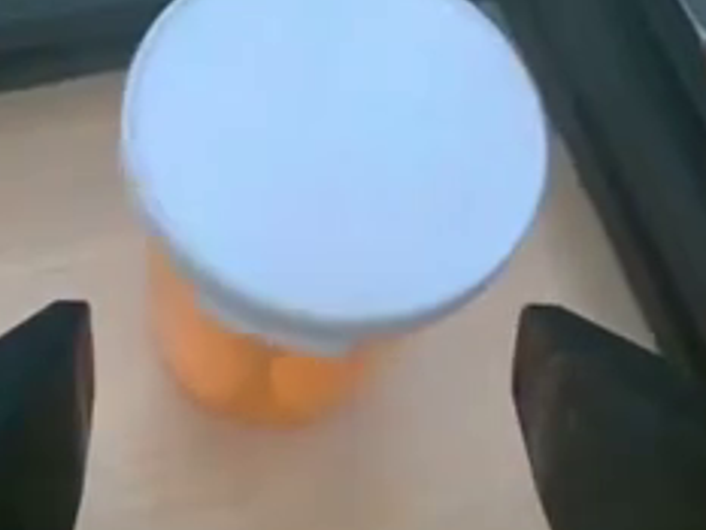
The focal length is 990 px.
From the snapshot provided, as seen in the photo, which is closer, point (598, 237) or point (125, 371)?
point (125, 371)

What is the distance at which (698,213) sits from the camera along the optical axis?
165 mm

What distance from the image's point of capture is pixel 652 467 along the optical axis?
8.4 cm

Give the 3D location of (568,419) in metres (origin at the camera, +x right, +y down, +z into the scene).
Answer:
(0.020, 0.014, 0.098)

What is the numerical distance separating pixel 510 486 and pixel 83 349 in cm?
8.8

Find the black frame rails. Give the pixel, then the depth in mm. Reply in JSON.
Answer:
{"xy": [704, 231], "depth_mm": 164}

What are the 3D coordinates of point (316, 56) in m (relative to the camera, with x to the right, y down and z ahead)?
(-0.004, -0.023, 0.107)

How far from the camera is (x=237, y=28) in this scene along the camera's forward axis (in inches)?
4.20

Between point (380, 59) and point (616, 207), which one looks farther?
point (616, 207)

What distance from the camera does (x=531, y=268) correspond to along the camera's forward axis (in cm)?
17.7

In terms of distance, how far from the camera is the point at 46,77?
17.0 centimetres

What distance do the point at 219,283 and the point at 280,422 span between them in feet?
0.204

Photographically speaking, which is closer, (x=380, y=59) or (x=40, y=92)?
(x=380, y=59)

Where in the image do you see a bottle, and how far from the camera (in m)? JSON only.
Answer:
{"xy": [334, 137], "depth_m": 0.106}

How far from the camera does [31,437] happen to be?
8.0cm

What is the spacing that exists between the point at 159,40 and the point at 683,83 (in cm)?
10.1

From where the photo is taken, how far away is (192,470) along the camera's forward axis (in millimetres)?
154

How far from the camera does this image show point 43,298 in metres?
0.159

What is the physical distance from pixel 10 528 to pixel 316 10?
0.063 metres
